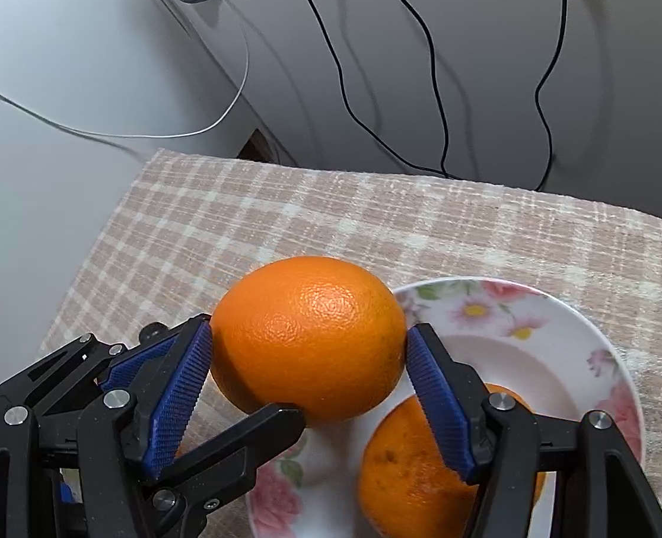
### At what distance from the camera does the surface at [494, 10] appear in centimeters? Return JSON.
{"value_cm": 23.9}

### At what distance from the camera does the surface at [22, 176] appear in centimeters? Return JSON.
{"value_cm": 28.5}

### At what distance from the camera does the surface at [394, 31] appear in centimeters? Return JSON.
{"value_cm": 31.1}

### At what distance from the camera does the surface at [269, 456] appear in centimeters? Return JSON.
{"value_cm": 10.4}

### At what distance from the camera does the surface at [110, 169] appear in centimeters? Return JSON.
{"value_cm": 38.1}

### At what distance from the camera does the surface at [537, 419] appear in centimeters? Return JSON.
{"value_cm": 7.5}

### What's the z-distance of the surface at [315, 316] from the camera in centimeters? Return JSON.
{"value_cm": 10.9}

